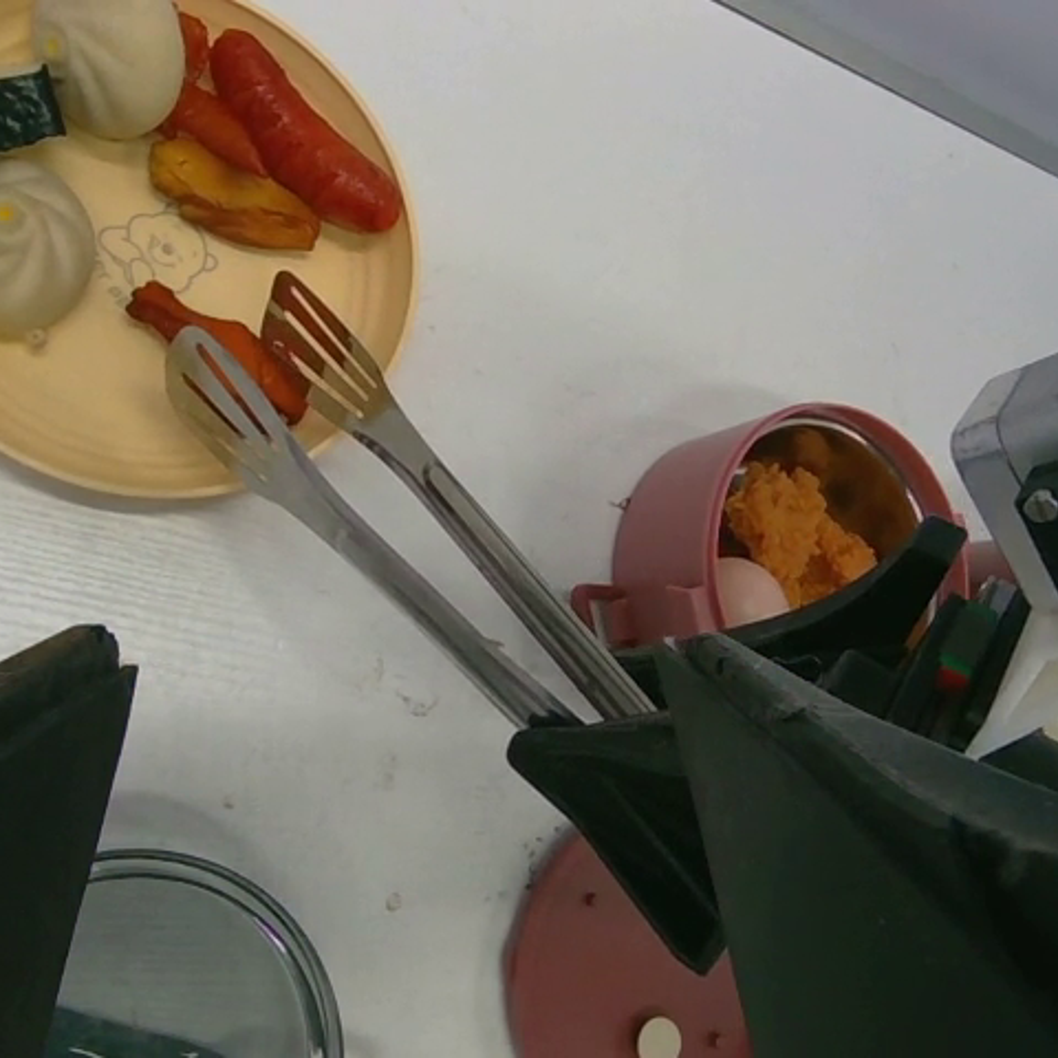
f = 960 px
<question>When adding a border on one side to centre the red sausage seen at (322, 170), which side is left without a border, right or left?
A. left B. right</question>
<answer>B</answer>
<question>Assuming x increases rightward, does the red sausage have a larger x-coordinate than the image's centre pixel?
A. no B. yes</question>
<answer>A</answer>
